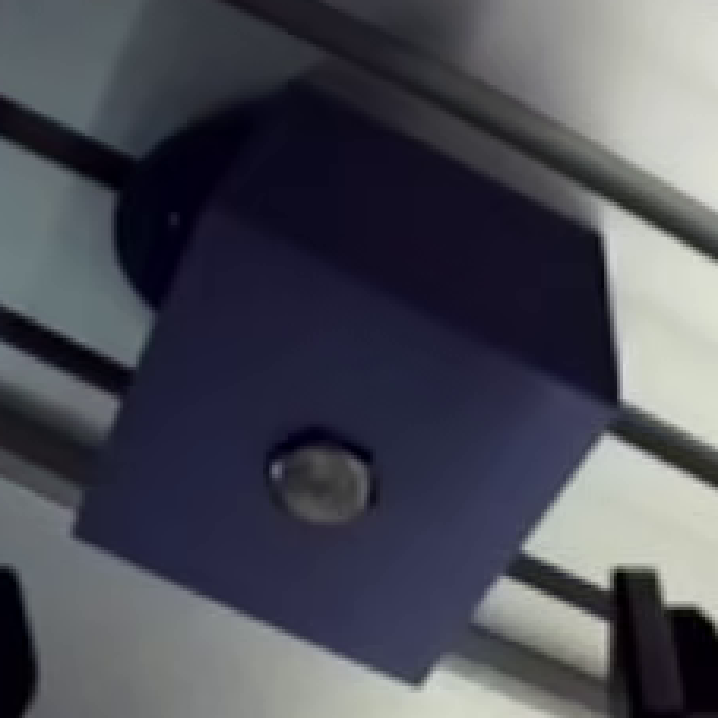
Ignore everything else; how wide is the blue-grey block near 381,317? 73 mm
